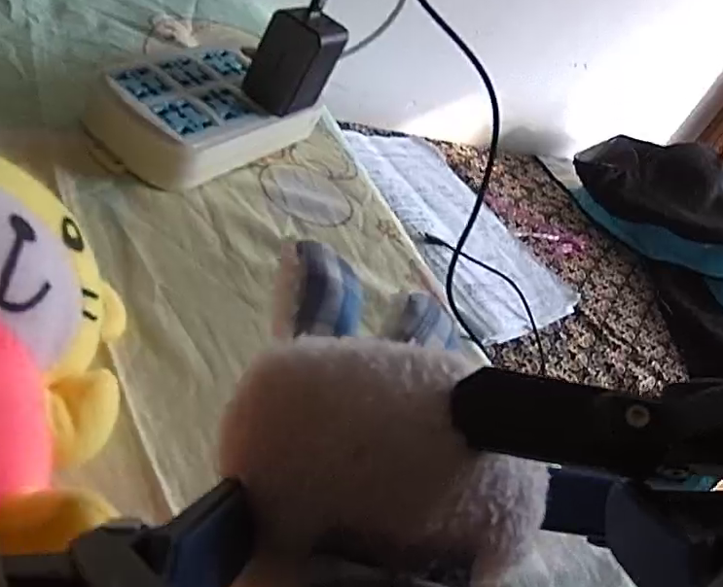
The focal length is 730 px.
<question>Give the depth of pixel 109,240 relative to the camera.
(A) 314 cm (B) 154 cm (C) 76 cm (D) 37 cm</question>
<answer>D</answer>
<question>Could you check which is nearer to the camera, pixel 48,49 or pixel 36,583?
(A) pixel 48,49 (B) pixel 36,583</question>
<answer>B</answer>
<question>Q: distance between pixel 36,583 and pixel 109,240?
(A) 9 cm (B) 17 cm (C) 31 cm</question>
<answer>C</answer>
<question>Am I right that pixel 714,194 is closer to the camera than pixel 246,85, or not?
(A) No (B) Yes</question>
<answer>A</answer>
<question>Range to pixel 446,487?
(A) 27 cm (B) 14 cm (C) 103 cm (D) 53 cm</question>
<answer>B</answer>
